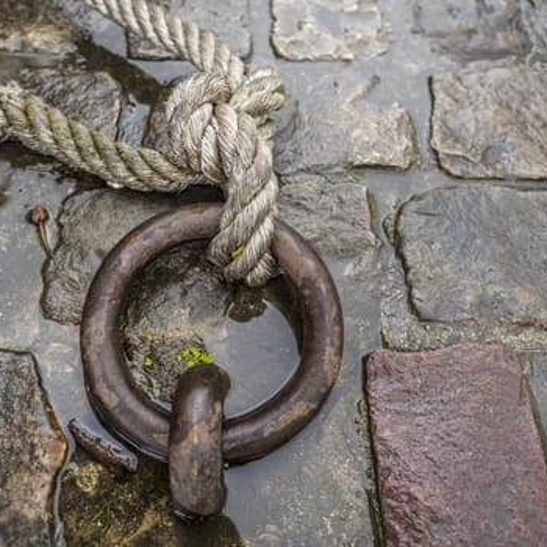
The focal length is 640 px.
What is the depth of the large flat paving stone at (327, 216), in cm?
50.5
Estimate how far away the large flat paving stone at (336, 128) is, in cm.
55.3
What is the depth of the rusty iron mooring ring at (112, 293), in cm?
40.5
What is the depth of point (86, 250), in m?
0.482
